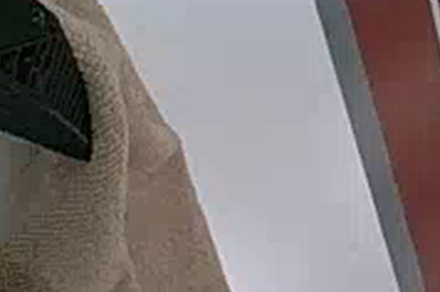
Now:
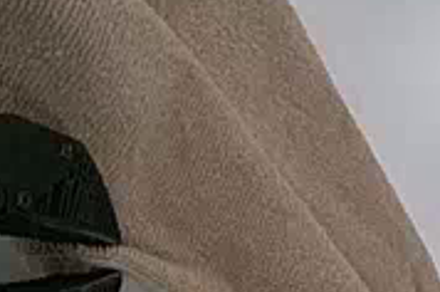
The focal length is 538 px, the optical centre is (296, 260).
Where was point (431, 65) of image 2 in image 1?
[317, 243]
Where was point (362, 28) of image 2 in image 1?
[264, 213]
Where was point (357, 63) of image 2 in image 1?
[253, 242]
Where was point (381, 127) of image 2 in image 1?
out of view
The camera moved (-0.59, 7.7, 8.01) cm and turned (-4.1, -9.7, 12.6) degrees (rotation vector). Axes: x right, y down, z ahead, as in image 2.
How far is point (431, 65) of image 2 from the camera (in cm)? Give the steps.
In image 1: (317, 243)
Lens distortion: small
With the camera's turn undone = (317, 243) rotated by (4.1, 9.7, -12.6) degrees = (401, 189)
Disparity in y = 189 - 65 = 124 px
Pixels from centre = 189 - 260 = -71 px
Depth = (focal length * move down - pixels from centre * move ahead) / disparity = (538 * 7.7 - (-71) * 8.01) / 124 = (4142.6 - (-568.71)) / 124 = 4711.31 / 124 = 38.0 cm
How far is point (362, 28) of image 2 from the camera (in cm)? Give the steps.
In image 1: (264, 213)
Lens distortion: small
With the camera's turn undone = (264, 213) rotated by (4.1, 9.7, -12.6) degrees = (341, 172)
Disparity in y = 172 - 28 = 144 px
Pixels from centre = 172 - 260 = -88 px
Depth = (focal length * move down - pixels from centre * move ahead) / disparity = (538 * 7.7 - (-88) * 8.01) / 144 = (4142.6 - (-704.88)) / 144 = 4847.48 / 144 = 33.7 cm
